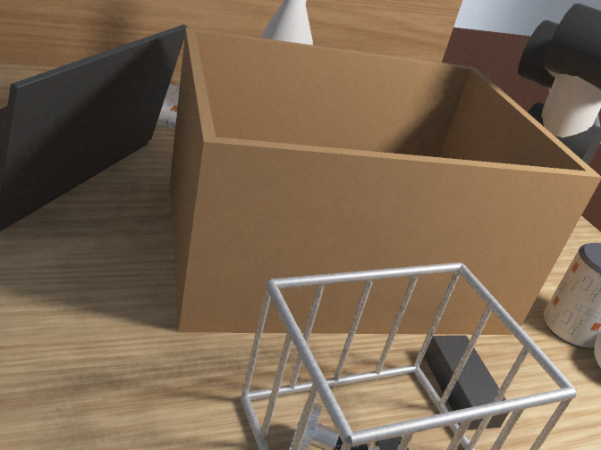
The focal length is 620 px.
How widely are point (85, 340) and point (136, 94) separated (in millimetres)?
357

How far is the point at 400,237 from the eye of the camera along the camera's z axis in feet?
2.021

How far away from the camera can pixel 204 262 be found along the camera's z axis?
1.919 ft

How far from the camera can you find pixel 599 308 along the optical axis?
0.710 m

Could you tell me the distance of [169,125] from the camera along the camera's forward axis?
3.299ft

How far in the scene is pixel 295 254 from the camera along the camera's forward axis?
60.2cm

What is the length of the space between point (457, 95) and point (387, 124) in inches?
4.15

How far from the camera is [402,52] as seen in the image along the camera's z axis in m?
1.372

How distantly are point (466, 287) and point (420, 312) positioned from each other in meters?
0.056

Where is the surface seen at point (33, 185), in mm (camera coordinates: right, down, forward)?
(-309, -46, 708)

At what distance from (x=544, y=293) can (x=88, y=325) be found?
1.900 ft

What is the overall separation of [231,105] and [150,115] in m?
0.150

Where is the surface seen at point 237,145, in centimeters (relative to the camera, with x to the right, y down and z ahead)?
(-5.3, -6.7, 52.1)

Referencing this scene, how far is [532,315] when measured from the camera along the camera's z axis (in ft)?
2.564

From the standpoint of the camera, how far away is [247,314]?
0.636 m

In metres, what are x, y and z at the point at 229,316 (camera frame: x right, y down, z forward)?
(-0.073, 0.094, 0.632)

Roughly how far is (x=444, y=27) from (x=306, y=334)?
1.030 m

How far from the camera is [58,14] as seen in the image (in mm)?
1095
